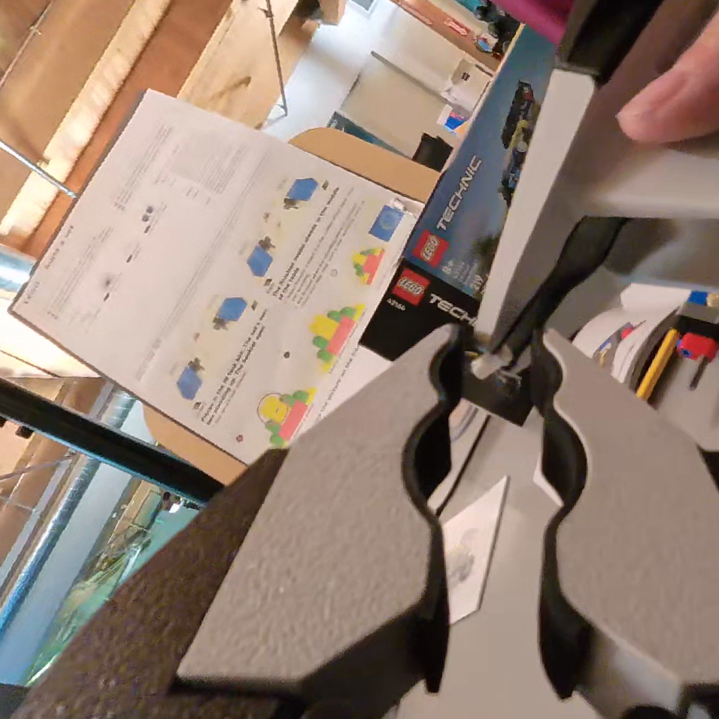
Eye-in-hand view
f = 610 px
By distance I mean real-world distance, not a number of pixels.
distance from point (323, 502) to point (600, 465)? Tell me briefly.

Best guess: 41 mm.

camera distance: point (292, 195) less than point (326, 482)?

No

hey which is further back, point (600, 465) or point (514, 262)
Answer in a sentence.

Point (514, 262) is deeper.

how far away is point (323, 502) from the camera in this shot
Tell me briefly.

Somewhere near 88 mm.

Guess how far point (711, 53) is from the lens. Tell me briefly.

Around 105 mm.

